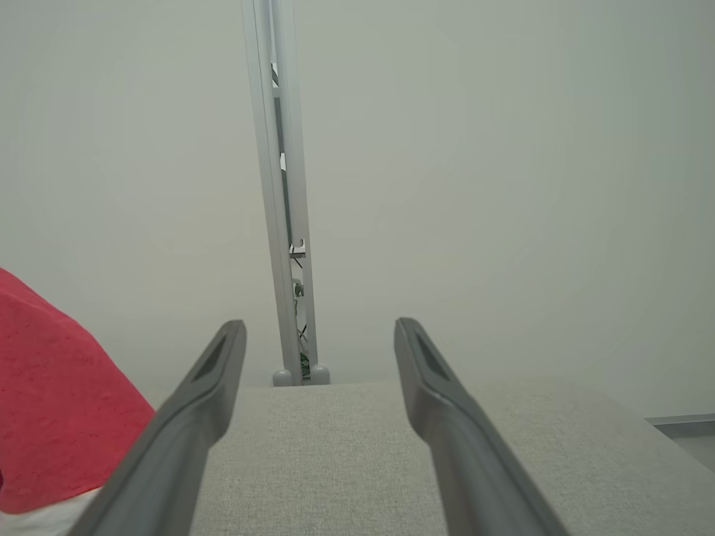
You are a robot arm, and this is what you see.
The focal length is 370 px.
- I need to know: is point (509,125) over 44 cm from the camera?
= Yes
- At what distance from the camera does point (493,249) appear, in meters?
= 0.689
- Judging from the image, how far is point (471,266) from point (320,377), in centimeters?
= 35.6
